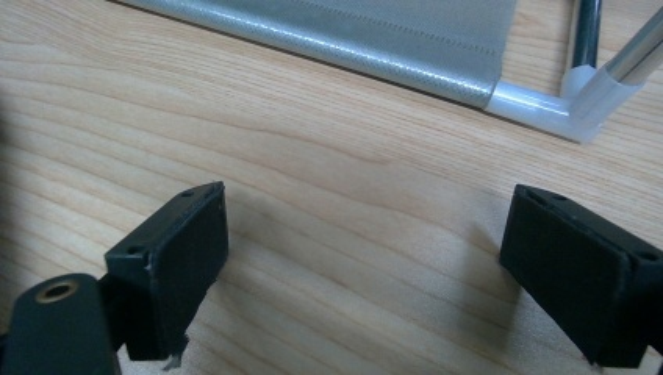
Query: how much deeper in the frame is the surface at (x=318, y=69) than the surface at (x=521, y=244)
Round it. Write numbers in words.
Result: six centimetres
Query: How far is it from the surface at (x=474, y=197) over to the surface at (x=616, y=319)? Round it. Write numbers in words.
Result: six centimetres
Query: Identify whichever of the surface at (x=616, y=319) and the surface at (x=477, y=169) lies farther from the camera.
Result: the surface at (x=477, y=169)
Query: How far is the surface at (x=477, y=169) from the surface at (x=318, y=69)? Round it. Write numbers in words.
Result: seven centimetres
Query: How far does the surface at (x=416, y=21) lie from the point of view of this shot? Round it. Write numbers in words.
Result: fifteen centimetres
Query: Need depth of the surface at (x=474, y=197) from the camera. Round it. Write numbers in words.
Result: eleven centimetres
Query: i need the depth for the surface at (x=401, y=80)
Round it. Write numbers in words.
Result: thirteen centimetres
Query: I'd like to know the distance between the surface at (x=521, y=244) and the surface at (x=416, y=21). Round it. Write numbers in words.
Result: eleven centimetres
